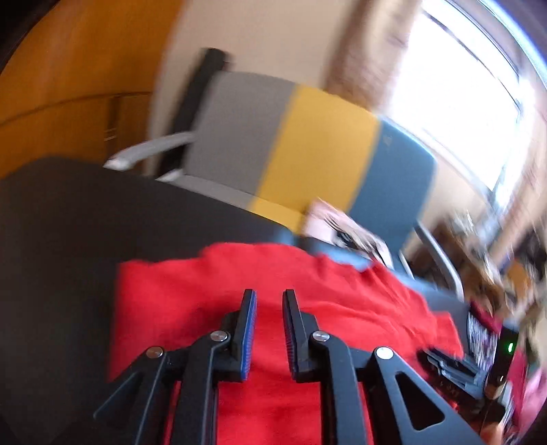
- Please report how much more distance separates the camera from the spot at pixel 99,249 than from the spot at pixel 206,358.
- 5.5 inches
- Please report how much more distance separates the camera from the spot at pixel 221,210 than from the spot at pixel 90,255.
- 6.2 inches
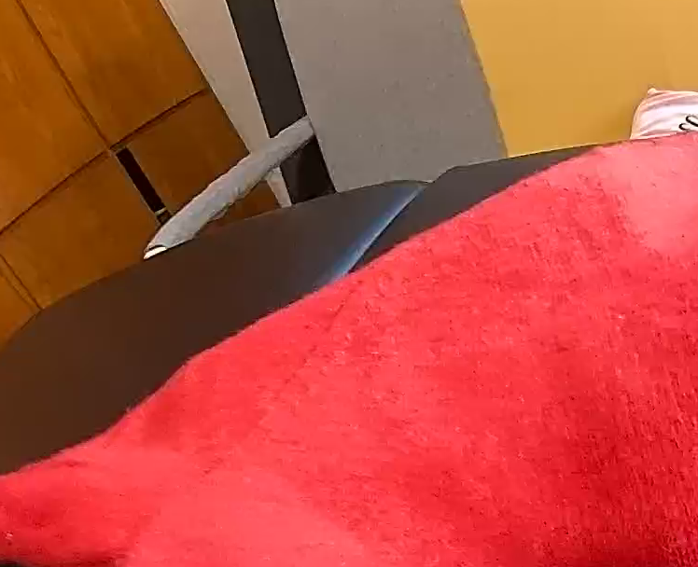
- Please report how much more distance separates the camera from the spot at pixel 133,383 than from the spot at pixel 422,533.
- 9.7 inches
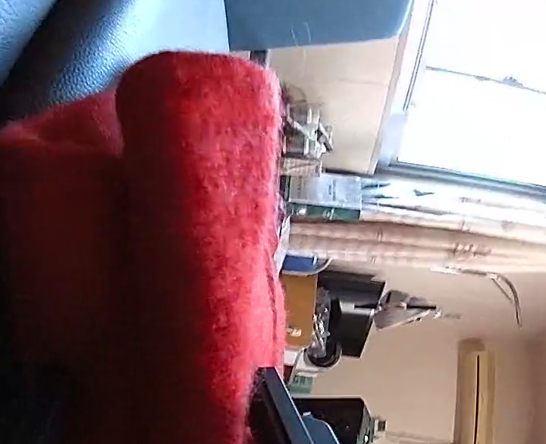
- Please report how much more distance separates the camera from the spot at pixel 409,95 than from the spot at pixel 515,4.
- 14.6 inches
